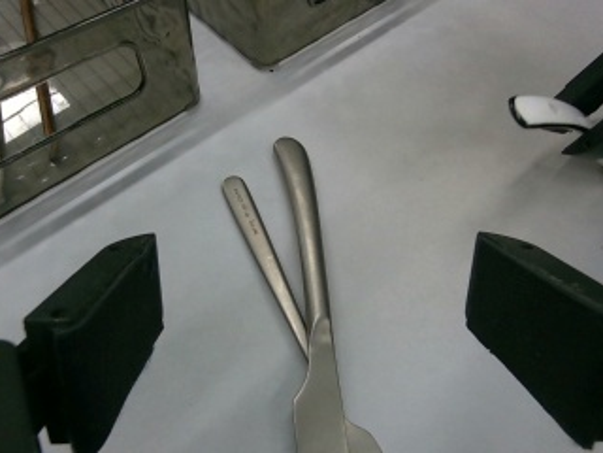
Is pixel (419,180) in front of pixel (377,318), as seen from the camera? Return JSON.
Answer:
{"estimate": false}
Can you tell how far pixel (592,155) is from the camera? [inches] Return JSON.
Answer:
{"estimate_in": 8.0}
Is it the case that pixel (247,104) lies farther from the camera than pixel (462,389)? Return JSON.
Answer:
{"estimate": true}
